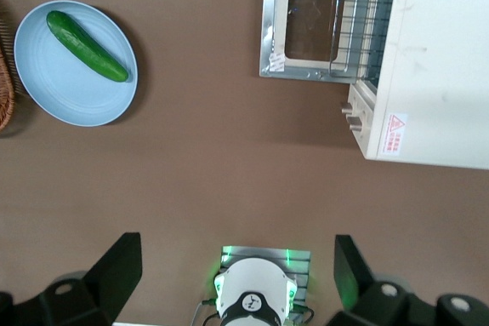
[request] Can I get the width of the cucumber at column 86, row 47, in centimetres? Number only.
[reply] 4.2
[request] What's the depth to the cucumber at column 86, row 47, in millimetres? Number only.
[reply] 556
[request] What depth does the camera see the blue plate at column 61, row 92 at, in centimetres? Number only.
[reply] 61.9
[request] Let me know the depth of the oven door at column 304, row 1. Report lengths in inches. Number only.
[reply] 21.6
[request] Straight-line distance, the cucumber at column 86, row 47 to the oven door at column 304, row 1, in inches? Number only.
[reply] 15.0
